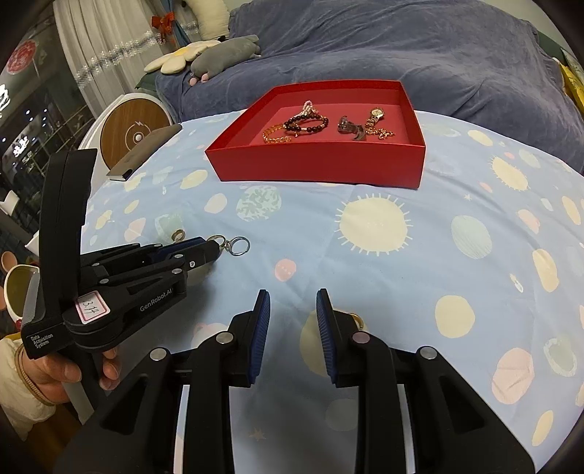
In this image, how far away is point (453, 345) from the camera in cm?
11.0

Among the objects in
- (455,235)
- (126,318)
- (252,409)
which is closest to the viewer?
(126,318)

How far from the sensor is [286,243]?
19.5cm

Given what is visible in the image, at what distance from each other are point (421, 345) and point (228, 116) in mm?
513

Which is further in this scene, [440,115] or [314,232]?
[440,115]

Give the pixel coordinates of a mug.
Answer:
(18, 292)

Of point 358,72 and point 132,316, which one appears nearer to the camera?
point 132,316

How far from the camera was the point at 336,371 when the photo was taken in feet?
0.22

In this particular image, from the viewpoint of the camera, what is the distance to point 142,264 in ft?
0.54

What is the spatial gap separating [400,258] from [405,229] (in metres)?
0.03

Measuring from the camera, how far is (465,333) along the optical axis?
0.11 meters

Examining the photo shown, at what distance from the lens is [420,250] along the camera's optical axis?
0.16 meters

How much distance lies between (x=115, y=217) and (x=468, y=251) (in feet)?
1.63

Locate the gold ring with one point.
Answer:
[218,240]

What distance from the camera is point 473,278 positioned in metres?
0.13

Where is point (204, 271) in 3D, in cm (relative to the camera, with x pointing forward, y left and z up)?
(19.5, 8.1, -3.2)

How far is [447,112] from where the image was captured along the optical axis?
1.738ft

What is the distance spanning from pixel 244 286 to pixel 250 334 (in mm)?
96

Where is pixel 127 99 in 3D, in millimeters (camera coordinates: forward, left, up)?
(746, 835, 696)
